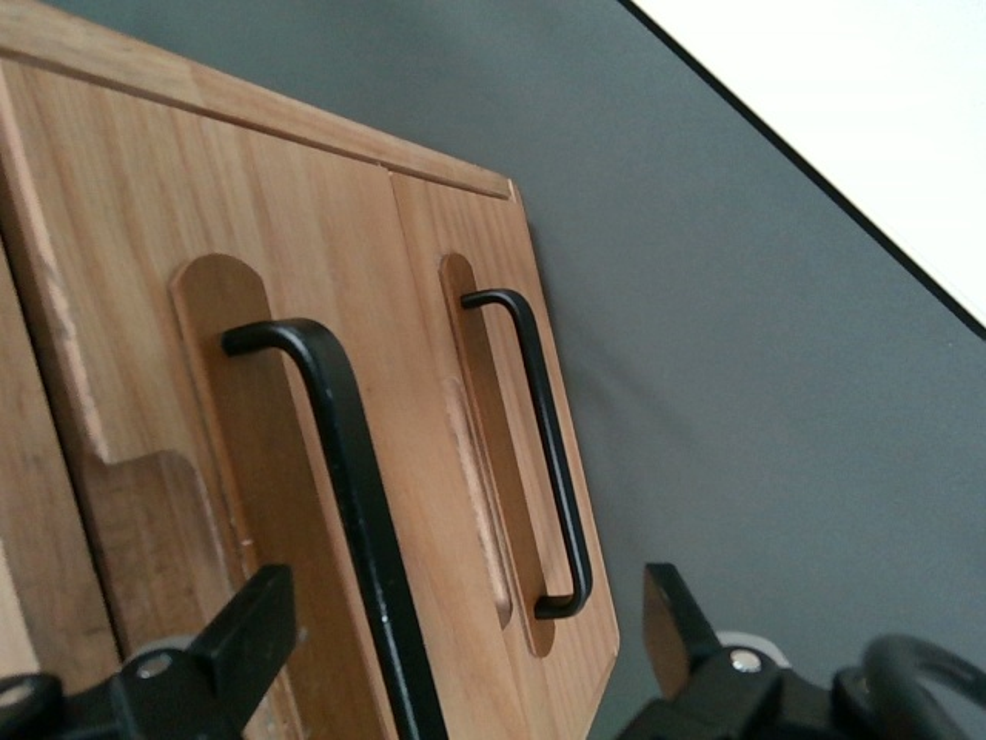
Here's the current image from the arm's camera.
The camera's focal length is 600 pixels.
**Question:** The gripper needs to line up with the handle at pixel column 552, row 608; what side-to-side move does that take? (in inches)
**Answer:** right 1.4

**Question:** What is the projected distance from the fingertips to the handle at pixel column 552, row 608 along the approach direction? (in inches) Just the number.
**Answer:** 5.3

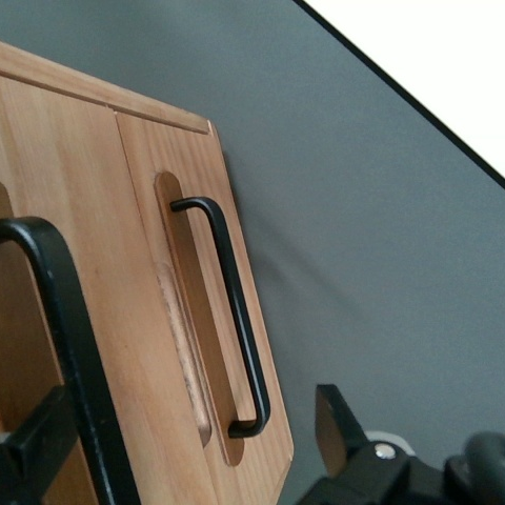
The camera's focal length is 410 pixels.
**Question:** The gripper needs to line up with the handle at pixel column 241, row 428; what side-to-side move does that take? (in inches)
**Answer:** right 1.0

**Question:** What is the projected distance from the fingertips to the handle at pixel column 241, row 428 along the approach direction? (in inches) Just the number.
**Answer:** 4.5

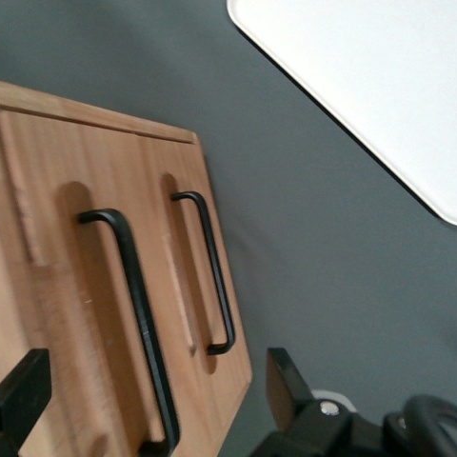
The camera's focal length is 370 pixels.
**Question:** The gripper needs to line up with the handle at pixel column 169, row 426; what side-to-side move does that take? (in inches)
**Answer:** right 0.2

**Question:** What is the projected distance from the fingertips to the handle at pixel column 169, row 426 along the approach direction? (in inches) Just the number.
**Answer:** 2.5

